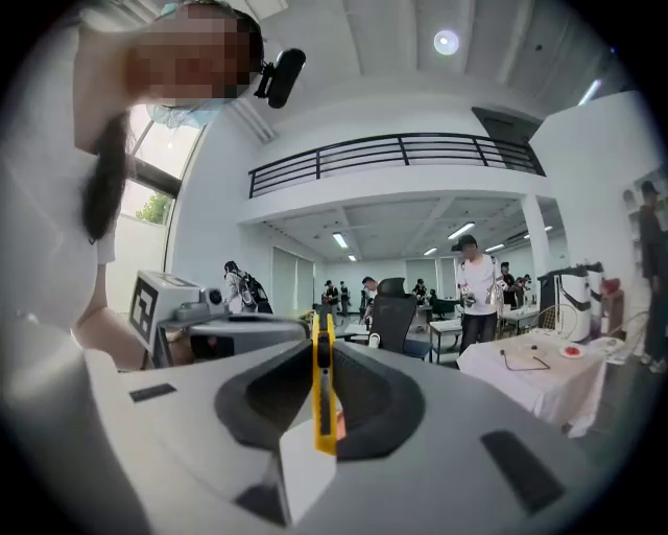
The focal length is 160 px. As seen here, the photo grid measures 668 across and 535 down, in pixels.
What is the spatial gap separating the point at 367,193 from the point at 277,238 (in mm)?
2854

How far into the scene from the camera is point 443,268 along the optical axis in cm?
500.1

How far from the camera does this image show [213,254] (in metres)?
2.35

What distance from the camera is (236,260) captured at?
2854 millimetres

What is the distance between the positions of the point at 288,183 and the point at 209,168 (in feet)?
4.89

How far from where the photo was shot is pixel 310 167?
2684 mm

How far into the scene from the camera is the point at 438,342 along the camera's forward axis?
1654mm

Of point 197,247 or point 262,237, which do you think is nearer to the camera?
point 197,247

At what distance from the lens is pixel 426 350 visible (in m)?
1.28

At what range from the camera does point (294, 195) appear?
254.2 centimetres

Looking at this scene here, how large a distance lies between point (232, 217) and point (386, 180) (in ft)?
9.28

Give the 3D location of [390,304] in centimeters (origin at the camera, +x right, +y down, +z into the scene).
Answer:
(56.1, 34.5, 137.2)

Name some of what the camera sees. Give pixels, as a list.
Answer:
- utility knife (324,389)

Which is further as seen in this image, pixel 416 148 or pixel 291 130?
pixel 291 130

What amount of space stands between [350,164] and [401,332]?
2.71 metres

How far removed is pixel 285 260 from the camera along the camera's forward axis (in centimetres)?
473.1

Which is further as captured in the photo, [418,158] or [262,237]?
[262,237]

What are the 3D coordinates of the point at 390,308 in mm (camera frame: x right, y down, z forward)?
(558, 381, 1358)
